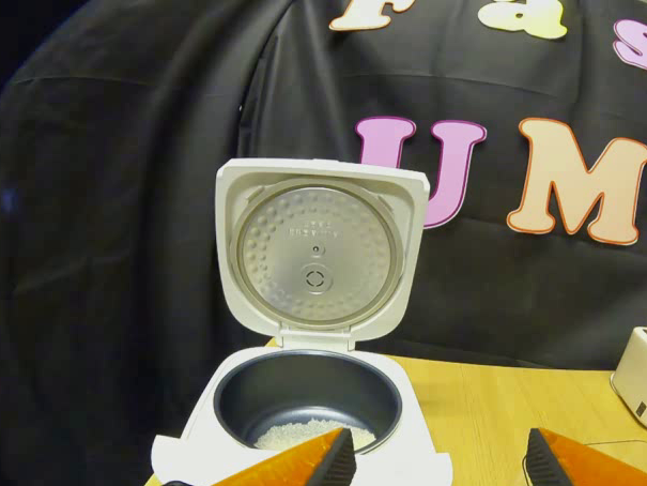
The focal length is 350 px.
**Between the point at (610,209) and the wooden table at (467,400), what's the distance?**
21.7 inches

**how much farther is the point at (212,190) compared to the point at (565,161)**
7.8 inches

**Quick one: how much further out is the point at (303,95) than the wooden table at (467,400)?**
11.5 inches

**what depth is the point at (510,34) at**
22.9 inches

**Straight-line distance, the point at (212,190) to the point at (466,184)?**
22.4 inches

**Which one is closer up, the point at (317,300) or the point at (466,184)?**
The point at (317,300)

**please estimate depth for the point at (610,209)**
21.1 inches

